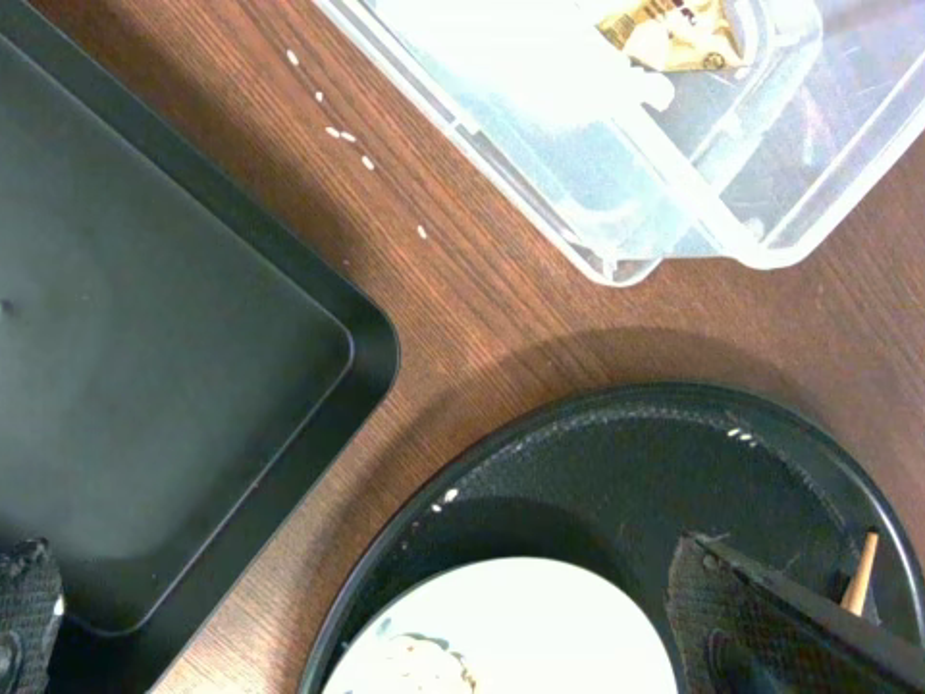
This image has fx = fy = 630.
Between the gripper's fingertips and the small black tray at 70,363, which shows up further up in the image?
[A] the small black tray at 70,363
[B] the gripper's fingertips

[A]

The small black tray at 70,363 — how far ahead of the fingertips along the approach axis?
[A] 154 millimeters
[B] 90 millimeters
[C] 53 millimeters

[A]

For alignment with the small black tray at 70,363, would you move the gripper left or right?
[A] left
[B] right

[A]

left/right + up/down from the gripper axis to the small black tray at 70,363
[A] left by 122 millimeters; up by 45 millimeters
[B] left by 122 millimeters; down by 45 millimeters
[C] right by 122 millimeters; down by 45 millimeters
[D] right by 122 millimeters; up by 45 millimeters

[B]

